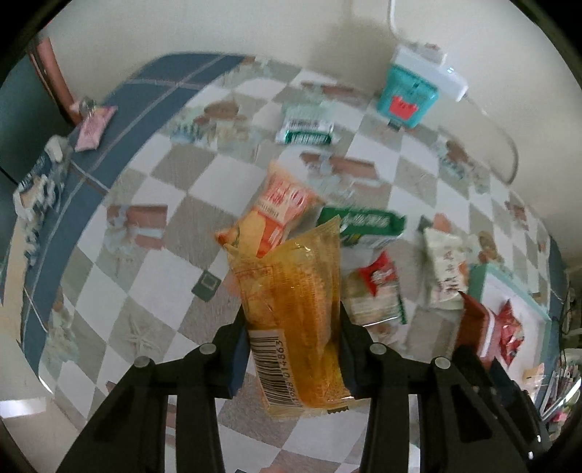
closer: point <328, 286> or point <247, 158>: Point <328, 286>.
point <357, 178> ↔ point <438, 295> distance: 15.6 cm.
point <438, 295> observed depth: 18.9 cm.
